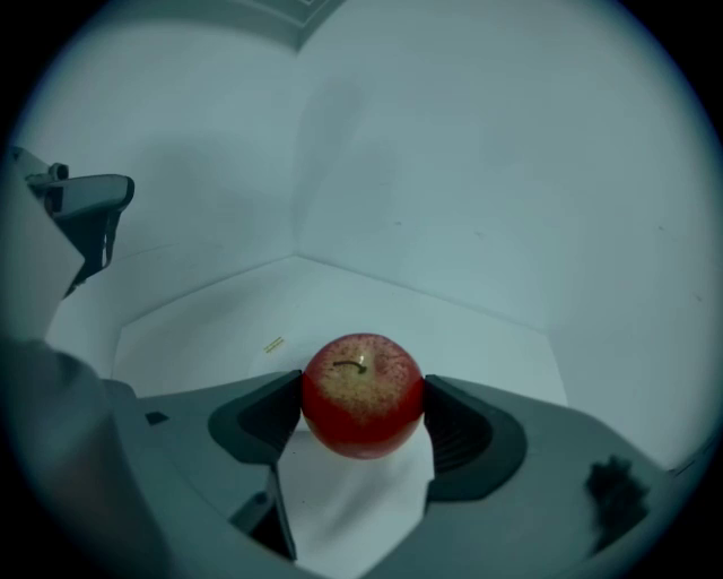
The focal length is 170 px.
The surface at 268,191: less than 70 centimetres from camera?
yes

